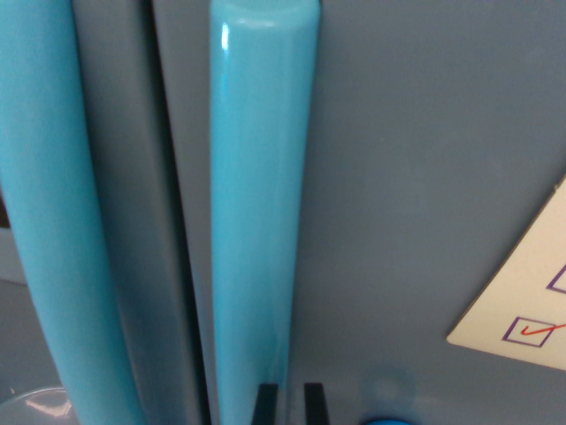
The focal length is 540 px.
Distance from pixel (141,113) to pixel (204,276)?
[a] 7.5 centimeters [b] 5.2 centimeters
b
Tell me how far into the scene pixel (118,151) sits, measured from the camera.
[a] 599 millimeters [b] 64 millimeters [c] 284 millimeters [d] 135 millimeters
d
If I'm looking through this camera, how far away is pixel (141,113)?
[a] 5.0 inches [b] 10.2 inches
a
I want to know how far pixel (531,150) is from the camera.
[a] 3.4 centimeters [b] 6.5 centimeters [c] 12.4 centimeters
c
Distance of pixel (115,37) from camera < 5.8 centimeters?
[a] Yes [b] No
b
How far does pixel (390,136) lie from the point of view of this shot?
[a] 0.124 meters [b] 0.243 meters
a
